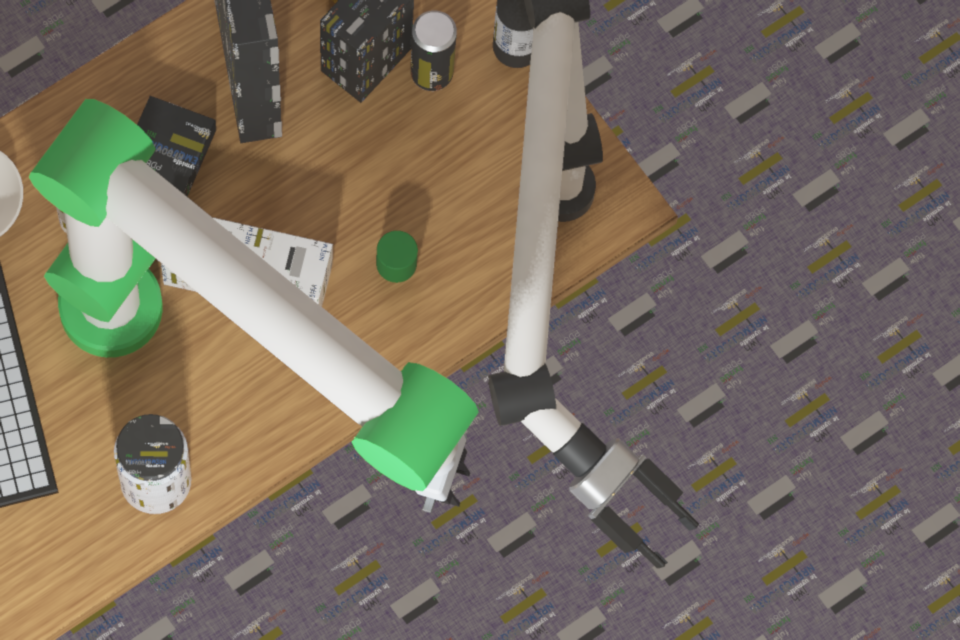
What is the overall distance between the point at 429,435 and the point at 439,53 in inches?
27.61

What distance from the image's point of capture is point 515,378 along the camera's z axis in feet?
13.576

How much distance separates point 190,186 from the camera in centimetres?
447.5

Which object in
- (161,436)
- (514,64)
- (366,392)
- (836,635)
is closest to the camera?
(366,392)

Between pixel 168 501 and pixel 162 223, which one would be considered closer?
pixel 162 223

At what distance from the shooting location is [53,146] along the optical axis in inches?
154.55

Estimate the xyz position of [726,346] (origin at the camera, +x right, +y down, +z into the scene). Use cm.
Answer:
(35.7, 3.8, 537.2)

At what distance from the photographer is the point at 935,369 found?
5.373 m

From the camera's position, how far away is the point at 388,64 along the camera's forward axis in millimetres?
4511

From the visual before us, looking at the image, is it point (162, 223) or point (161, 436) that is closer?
point (162, 223)

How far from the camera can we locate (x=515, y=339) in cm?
414.8

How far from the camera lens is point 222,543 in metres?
5.252

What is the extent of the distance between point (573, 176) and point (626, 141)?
109.2cm

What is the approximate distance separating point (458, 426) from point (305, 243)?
567 millimetres

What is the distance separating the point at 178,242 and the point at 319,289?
1.601ft

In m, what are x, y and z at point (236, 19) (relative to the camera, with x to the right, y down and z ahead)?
(-0.277, -0.342, 4.224)

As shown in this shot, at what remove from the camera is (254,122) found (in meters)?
4.448

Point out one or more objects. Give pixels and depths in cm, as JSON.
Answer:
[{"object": "can", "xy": [433, 50], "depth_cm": 441.2}, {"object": "jar", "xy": [152, 464], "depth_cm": 422.3}]
